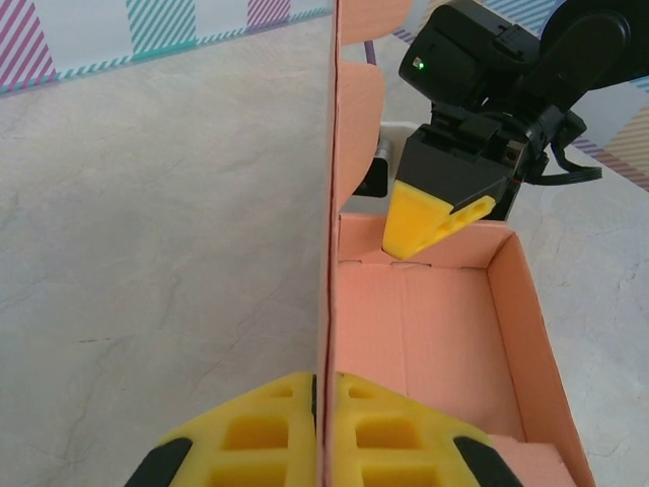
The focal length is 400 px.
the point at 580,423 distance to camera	28.8 centimeters
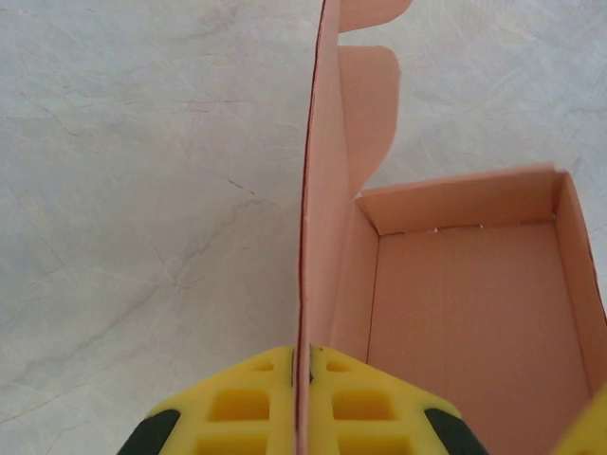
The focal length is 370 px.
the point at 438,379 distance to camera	19.9 centimeters
